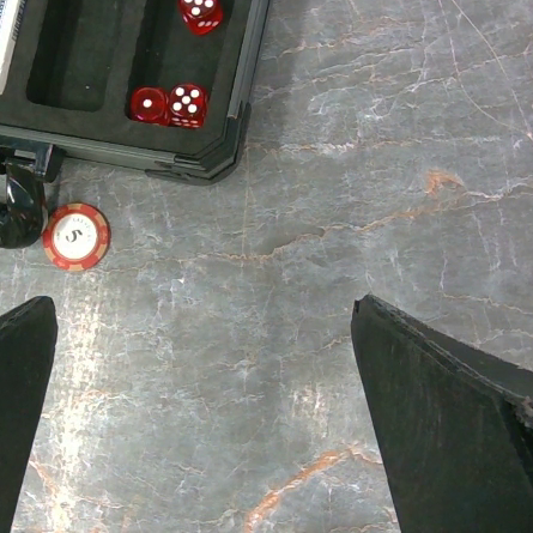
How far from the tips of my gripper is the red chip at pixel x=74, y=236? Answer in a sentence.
The red chip at pixel x=74, y=236 is located 17.1 centimetres from the end effector's fingertips.

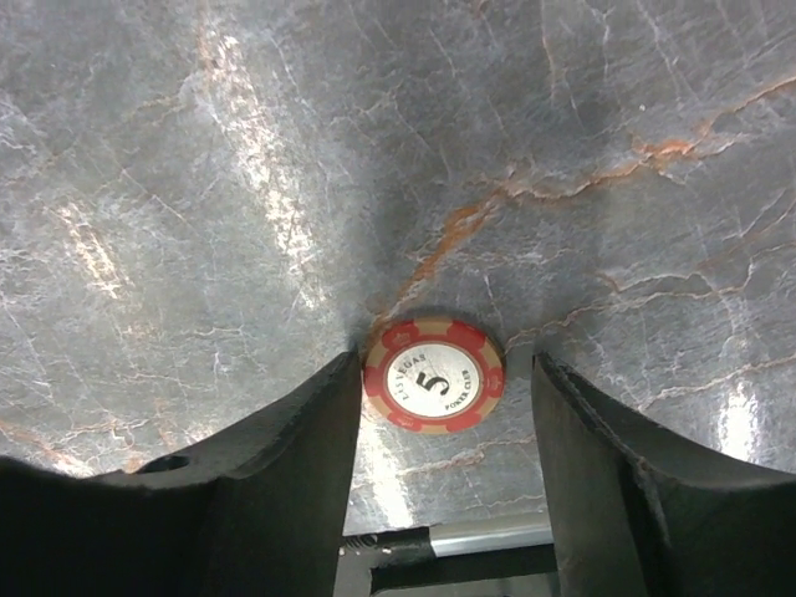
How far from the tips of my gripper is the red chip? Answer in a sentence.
The red chip is located 0.5 centimetres from the end effector's fingertips.

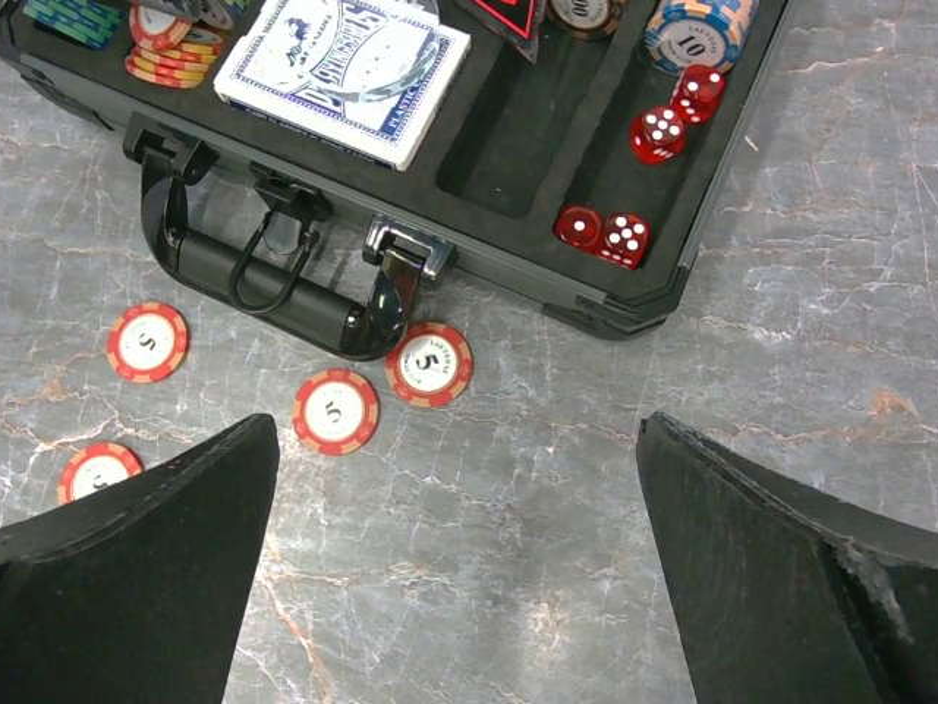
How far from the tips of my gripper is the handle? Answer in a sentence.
The handle is located 13.9 centimetres from the end effector's fingertips.

